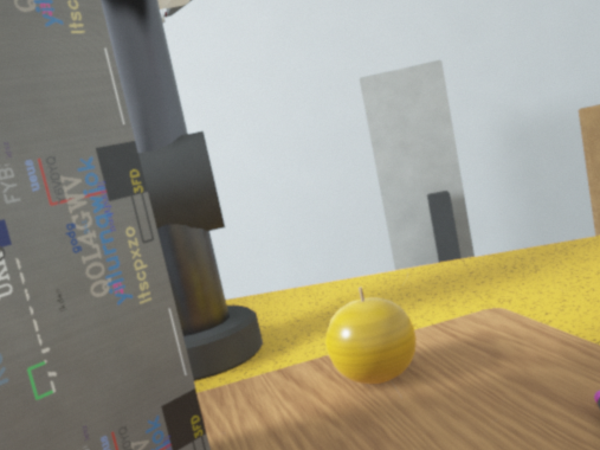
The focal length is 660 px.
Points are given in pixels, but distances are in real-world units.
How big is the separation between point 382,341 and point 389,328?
0.011 meters

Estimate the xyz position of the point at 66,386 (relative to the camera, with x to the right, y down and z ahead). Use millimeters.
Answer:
(-118, 82, 333)

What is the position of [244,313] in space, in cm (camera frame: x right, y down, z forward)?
(-5.2, 8.3, 61.7)

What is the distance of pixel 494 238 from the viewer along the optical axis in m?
2.718

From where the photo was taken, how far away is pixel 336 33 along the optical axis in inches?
99.06

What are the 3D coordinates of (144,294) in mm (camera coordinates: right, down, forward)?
(-87, 39, 368)

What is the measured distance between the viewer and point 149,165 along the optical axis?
0.557 m

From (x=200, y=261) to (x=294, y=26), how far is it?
2053mm

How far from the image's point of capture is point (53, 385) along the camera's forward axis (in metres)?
0.328

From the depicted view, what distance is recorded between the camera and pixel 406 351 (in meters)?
0.460

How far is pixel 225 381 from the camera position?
549 millimetres

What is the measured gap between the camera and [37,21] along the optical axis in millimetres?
332

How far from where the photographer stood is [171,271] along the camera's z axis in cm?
57.3

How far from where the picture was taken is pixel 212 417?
0.479m
